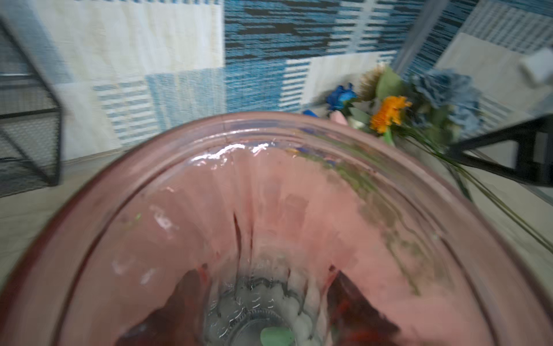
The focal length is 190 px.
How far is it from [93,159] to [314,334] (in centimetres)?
38.4

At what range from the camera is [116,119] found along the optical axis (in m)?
0.32

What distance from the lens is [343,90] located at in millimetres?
465

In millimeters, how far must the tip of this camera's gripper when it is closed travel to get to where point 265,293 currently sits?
129

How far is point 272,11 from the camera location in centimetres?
33.3

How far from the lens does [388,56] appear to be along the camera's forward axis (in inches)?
22.73

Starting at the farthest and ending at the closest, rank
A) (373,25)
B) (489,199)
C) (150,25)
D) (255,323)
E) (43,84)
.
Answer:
(373,25), (489,199), (150,25), (43,84), (255,323)

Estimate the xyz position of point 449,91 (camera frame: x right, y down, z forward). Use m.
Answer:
(0.352, -0.134, 0.369)

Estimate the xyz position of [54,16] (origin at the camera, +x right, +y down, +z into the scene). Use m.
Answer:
(-0.239, -0.159, 0.218)

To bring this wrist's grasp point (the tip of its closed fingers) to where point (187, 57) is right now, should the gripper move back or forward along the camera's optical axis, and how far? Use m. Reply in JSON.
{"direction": "forward", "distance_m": 0.220}

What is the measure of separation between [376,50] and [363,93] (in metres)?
0.17

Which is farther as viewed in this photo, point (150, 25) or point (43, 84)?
point (150, 25)

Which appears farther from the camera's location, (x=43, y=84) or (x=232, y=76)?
(x=232, y=76)

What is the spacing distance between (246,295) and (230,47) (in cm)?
34.7

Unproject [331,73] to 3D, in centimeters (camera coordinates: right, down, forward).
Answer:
(17.4, -22.8, 50.6)

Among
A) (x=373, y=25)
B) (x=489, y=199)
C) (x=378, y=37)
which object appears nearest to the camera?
(x=489, y=199)

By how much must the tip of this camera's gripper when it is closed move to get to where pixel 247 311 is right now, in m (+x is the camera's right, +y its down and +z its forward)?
(-0.017, 0.084, 0.099)

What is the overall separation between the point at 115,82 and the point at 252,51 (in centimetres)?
22.8

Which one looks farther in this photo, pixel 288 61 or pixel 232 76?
pixel 288 61

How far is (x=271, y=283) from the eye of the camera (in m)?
0.20

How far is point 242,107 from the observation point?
430 millimetres

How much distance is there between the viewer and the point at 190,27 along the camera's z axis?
11.41 inches

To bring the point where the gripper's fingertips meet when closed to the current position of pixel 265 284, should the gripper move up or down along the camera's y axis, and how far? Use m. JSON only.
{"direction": "down", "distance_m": 0.064}

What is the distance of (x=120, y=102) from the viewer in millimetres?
305

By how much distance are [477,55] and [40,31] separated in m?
0.82

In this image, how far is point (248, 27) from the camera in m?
0.33

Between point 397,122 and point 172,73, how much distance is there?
1.437 feet
